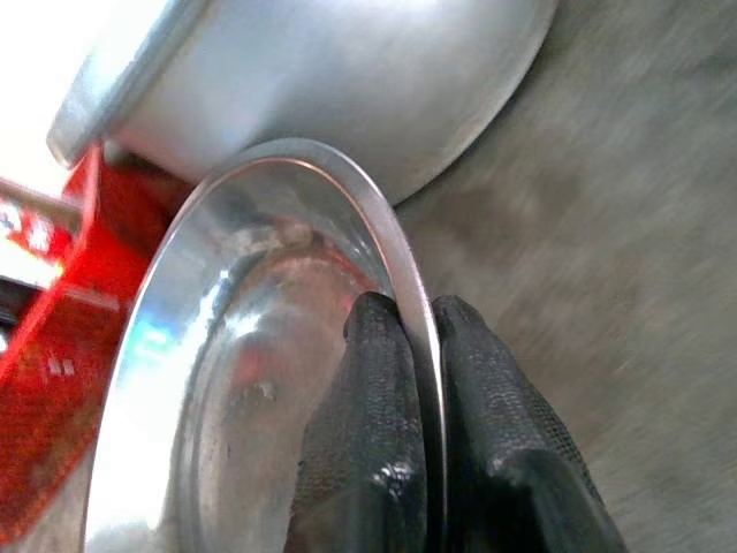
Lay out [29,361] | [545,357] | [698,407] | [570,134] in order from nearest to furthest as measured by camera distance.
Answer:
[698,407]
[545,357]
[570,134]
[29,361]

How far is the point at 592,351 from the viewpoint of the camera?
121 mm

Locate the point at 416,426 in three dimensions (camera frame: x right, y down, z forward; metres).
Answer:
(0.006, 0.021, 0.063)

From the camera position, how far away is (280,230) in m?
0.167

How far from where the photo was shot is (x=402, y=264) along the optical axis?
8.7 centimetres

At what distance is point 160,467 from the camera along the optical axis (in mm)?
187

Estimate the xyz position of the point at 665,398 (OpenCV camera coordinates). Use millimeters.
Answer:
(67, 29, 106)

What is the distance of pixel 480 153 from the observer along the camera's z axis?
17.7 cm

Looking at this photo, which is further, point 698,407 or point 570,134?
point 570,134

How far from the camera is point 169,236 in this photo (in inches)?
7.30

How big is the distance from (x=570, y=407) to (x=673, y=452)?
0.077ft

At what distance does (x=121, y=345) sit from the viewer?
7.73 inches

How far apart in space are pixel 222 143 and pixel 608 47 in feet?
0.429

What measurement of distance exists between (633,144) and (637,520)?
9.9 centimetres

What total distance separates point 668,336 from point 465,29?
100 millimetres

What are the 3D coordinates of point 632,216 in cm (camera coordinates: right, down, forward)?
(7.2, -1.5, 12.8)

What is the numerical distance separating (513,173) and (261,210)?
0.088 m

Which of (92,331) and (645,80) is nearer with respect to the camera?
(645,80)

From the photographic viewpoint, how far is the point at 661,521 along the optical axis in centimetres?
9.8

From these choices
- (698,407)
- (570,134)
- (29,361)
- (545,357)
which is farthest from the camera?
(29,361)

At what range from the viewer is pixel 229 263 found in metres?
0.187

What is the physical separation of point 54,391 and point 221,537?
224 mm
